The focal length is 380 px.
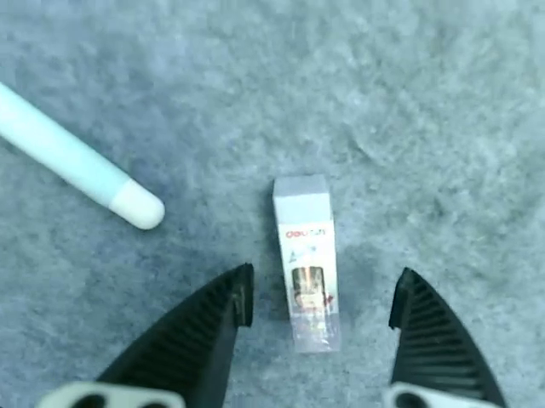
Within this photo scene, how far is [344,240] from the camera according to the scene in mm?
139

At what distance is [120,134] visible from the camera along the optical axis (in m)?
0.12

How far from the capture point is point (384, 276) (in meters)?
0.14

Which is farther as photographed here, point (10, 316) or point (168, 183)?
point (10, 316)

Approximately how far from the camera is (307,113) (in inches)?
4.66

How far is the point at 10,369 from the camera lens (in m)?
0.17

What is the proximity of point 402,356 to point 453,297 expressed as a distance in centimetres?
7.1

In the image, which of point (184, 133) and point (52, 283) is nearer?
point (184, 133)

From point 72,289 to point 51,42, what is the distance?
0.304 feet

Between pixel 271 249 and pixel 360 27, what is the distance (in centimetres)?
7.7

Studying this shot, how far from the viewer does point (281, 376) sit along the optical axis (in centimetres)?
16.9

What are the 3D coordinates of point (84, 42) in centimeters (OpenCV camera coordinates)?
(-5.5, -4.5, 10.7)

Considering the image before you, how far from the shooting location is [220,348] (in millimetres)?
97

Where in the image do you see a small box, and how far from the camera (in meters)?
(306, 263), 0.120 meters

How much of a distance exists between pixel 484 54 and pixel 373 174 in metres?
0.05

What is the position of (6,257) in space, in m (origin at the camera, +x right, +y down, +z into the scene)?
(-0.106, 0.020, 0.147)

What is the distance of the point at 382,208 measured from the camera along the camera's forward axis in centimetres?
13.3
